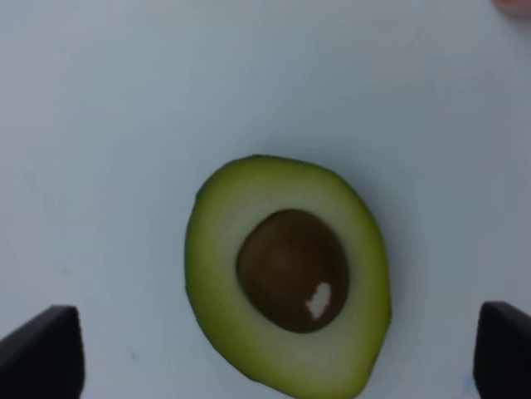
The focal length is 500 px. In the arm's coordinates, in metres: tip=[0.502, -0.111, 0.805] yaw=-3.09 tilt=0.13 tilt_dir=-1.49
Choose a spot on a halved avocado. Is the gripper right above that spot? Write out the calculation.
Halved avocado: pixel (286, 274)
Where the gripper would land: (280, 273)
Error right in the image ≈ 0.001 m
Error up in the image ≈ -0.001 m
Image right, in the arm's axes = (cos(yaw), sin(yaw)) = (cos(-3.09), sin(-3.09)) = (-0.999, -0.052)
Image up, in the arm's axes = (-sin(yaw), cos(yaw)) = (0.052, -0.999)
Move = error right × image right + error up × image up = 0.001 × (-0.999, -0.052) + (-0.001) × (0.052, -0.999) = (-0.001, 0.001) m
Goal = tip + move = (0.502, -0.111) + (-0.001, 0.001) = (0.501, -0.110) m
Length of the move = √((-0.001)² + 0.001²) = 0.001 m
Lined up (within 0.02 m)? 0.001 < 0.02, so yes
